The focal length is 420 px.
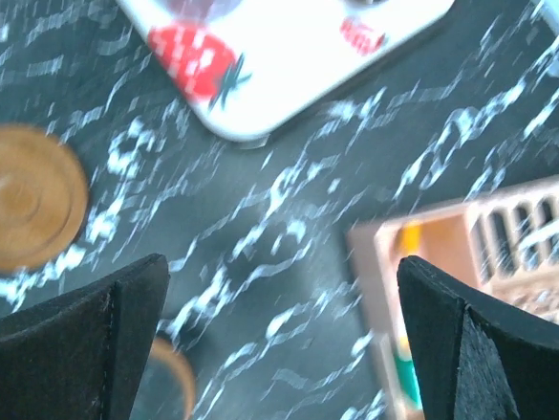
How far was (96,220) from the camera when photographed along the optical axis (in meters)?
0.334

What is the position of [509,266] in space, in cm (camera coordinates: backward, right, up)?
(-34.9, 20.1, -4.9)

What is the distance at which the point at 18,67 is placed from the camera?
336 millimetres

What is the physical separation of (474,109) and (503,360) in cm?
33.5

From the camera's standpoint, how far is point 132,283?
120 mm

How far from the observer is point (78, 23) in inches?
13.39

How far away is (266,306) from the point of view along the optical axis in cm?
33.9

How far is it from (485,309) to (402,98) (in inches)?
11.64

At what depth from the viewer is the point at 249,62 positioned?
34.3 cm

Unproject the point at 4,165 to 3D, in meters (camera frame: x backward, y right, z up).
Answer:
(-0.324, -0.209, 0.034)

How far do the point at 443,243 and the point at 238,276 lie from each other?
162 millimetres

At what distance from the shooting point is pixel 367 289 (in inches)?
12.34

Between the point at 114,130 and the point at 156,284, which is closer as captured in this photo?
the point at 156,284

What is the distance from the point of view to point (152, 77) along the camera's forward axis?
1.121 ft

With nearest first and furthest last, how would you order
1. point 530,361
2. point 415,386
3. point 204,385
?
1. point 530,361
2. point 415,386
3. point 204,385

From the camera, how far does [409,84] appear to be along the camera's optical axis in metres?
0.354

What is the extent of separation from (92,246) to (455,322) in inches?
12.00

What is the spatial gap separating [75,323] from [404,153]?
1.018ft

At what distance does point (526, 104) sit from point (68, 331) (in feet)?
1.310

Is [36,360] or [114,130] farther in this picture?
[114,130]

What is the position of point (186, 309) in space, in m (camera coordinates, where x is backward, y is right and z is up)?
(-0.335, -0.074, -0.080)

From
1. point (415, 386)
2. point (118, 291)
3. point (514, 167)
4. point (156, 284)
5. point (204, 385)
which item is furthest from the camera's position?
point (514, 167)
